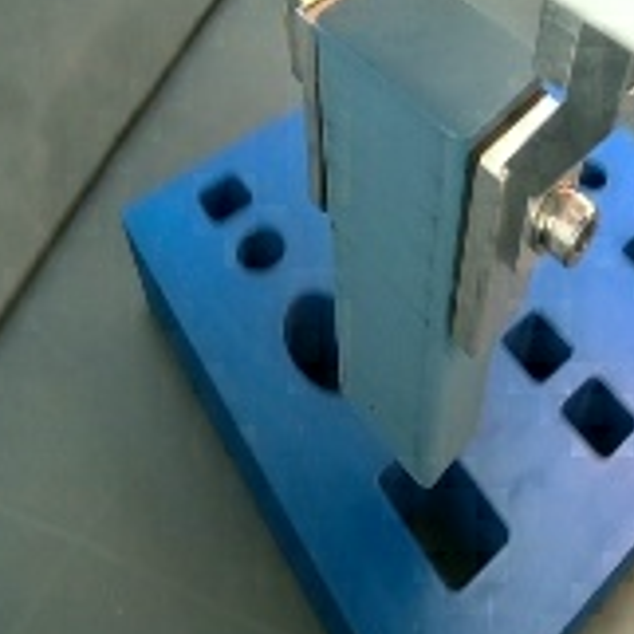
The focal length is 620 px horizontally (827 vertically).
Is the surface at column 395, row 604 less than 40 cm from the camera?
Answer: yes
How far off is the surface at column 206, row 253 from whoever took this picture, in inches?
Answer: 11.2 in.
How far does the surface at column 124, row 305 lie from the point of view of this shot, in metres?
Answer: It's roughly 0.342 m from the lens.
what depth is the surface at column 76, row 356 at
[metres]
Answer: Roughly 0.326 m.
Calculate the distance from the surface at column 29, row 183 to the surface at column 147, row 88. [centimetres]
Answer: 10.1 cm or so.
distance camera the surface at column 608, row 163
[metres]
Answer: I'd estimate 0.299 m.
